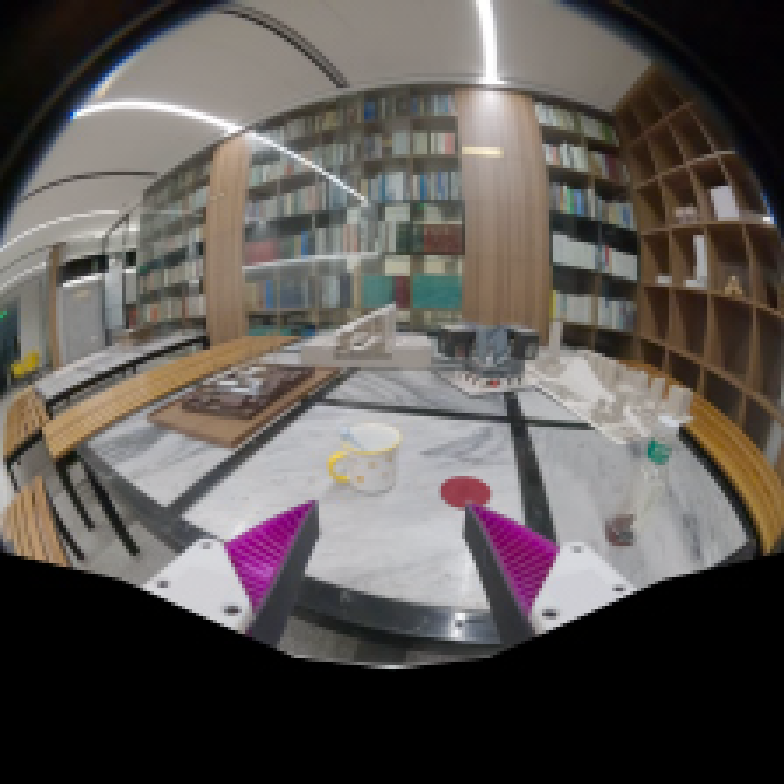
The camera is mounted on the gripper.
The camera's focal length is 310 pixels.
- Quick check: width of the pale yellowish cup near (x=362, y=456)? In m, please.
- 0.096m.
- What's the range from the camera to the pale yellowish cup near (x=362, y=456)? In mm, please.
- 473mm.
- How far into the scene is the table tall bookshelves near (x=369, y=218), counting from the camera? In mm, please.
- 2387mm.
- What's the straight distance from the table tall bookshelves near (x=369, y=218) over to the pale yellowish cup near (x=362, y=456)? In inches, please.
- 98.9in.
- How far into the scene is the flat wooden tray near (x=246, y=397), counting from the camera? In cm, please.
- 77.3cm.
